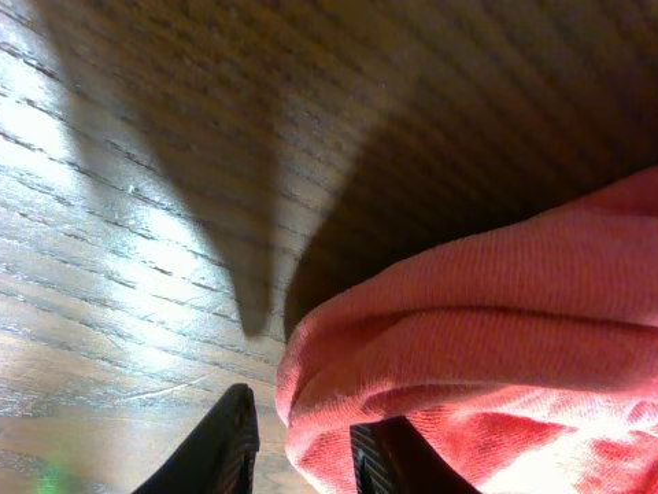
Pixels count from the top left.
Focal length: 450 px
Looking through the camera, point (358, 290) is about 8 cm away.
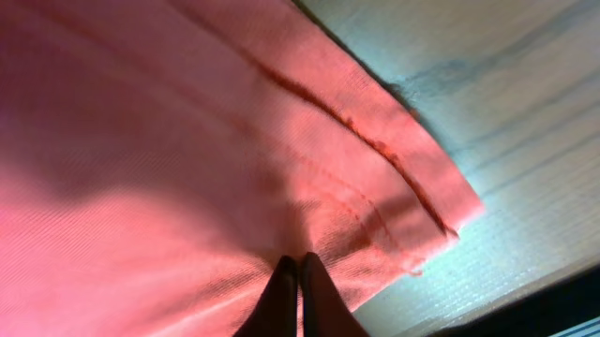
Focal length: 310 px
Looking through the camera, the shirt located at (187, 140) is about 7 cm away.
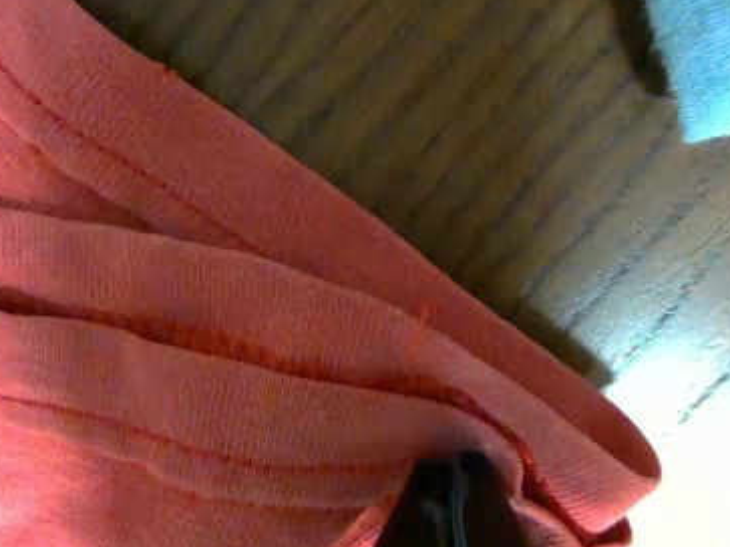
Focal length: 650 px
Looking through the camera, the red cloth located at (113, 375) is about 9 cm away.
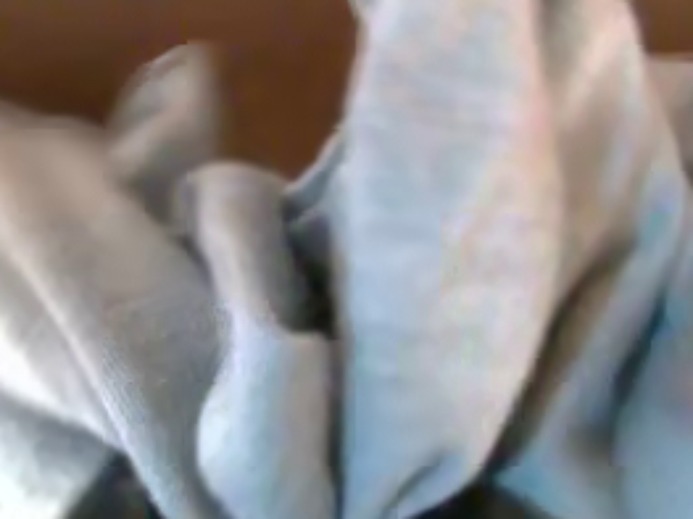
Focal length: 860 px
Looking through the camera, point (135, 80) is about 15 cm away.
